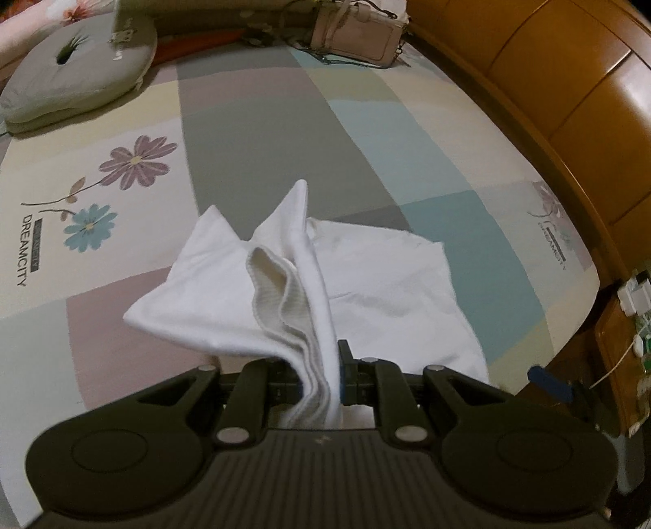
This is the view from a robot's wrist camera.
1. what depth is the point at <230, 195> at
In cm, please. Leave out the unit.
32.9
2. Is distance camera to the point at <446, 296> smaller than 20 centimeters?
Nope.
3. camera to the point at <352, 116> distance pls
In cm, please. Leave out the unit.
45.2
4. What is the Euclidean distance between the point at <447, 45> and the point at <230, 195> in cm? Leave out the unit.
84.2
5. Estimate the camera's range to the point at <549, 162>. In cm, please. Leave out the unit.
53.2
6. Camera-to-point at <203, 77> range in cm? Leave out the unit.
41.8
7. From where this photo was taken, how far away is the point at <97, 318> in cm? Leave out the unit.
23.1
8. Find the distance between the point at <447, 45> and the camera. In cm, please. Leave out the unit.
66.4
